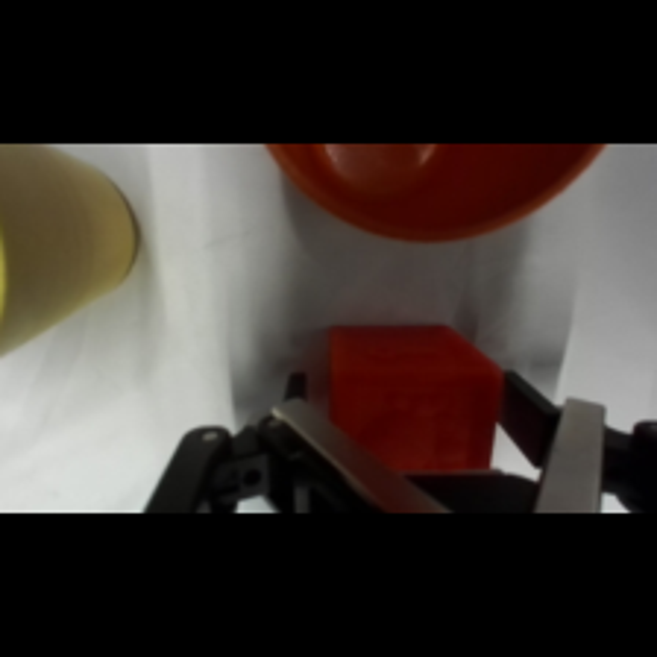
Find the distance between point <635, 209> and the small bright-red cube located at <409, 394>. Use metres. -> 0.129 m
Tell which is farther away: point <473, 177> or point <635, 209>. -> Point <635, 209>
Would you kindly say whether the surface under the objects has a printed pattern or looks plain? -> Plain, with faint creases
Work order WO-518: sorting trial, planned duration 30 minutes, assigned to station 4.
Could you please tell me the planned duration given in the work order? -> The planned duration is 30 minutes.
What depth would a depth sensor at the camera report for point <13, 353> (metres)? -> 0.160 m
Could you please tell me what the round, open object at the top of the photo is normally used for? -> Holding food or small items
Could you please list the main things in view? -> Red block, orange-red bowl, yellowish cylindrical object, gripper fingers
